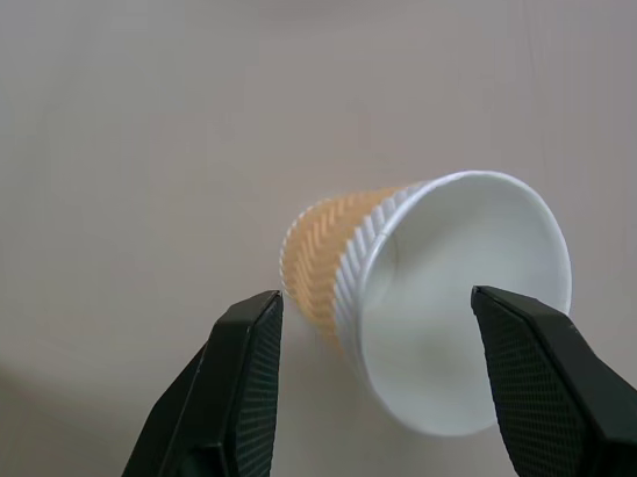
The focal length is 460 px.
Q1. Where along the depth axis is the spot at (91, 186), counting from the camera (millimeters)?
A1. 162

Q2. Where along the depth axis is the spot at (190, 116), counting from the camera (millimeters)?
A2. 172

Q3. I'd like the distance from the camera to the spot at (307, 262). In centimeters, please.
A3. 16.4

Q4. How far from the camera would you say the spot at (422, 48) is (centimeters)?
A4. 21.1

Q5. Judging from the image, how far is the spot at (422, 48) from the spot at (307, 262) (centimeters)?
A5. 12.0

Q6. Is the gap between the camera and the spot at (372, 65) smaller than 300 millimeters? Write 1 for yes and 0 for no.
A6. 1

